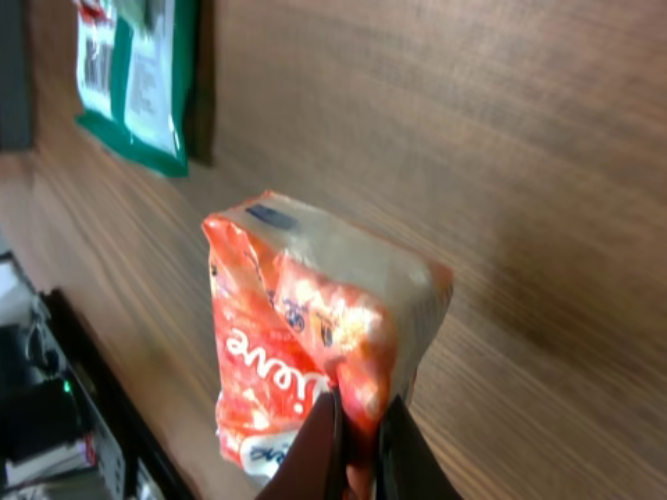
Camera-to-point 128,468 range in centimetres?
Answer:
It's roughly 36.6 centimetres from the lens.
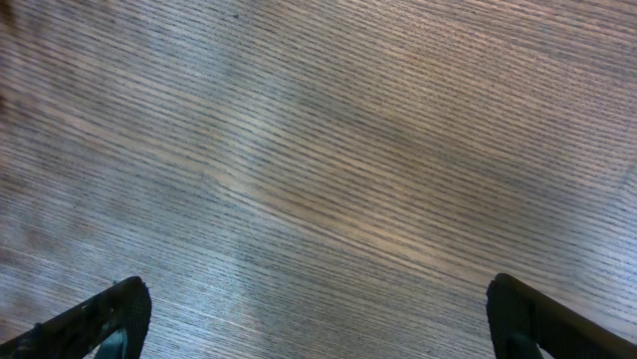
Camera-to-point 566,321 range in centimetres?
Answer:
It's roughly 7.0 centimetres from the lens.
